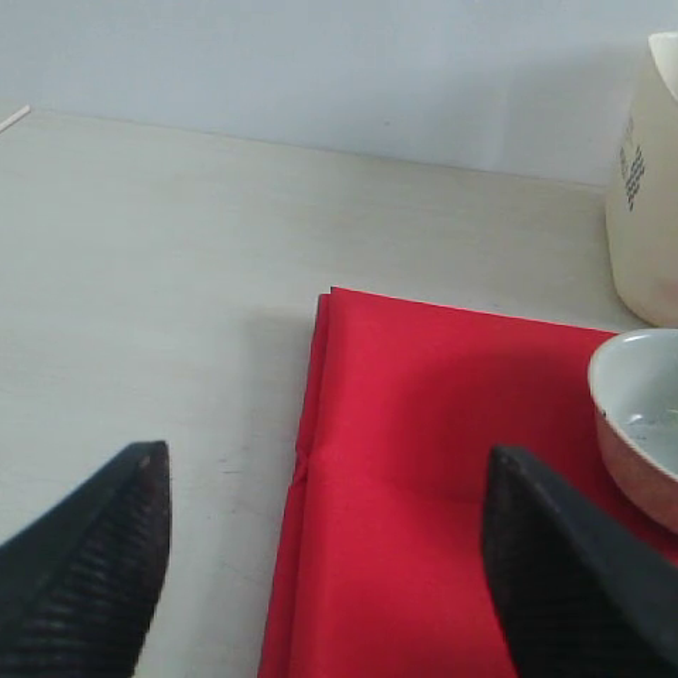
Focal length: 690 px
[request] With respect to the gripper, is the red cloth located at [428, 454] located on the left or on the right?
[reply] right
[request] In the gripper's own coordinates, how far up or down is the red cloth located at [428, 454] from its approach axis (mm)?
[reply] down by 117 millimetres
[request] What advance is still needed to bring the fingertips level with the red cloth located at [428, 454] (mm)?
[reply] 196 millimetres
